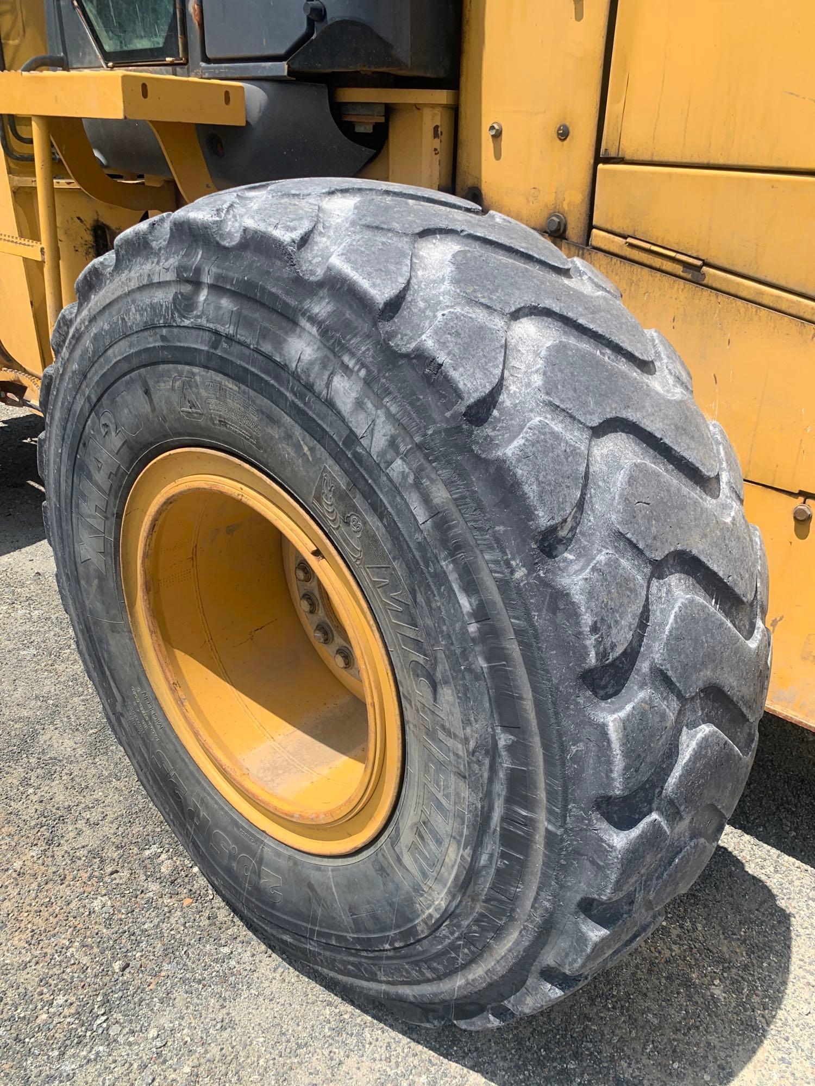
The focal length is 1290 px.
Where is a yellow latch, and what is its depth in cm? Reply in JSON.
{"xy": [665, 253], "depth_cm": 187.6}
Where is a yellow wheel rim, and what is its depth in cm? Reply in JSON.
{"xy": [261, 650], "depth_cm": 218.7}
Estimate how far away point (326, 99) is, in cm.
208.1
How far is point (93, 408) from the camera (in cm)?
195.0
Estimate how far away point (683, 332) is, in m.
1.902
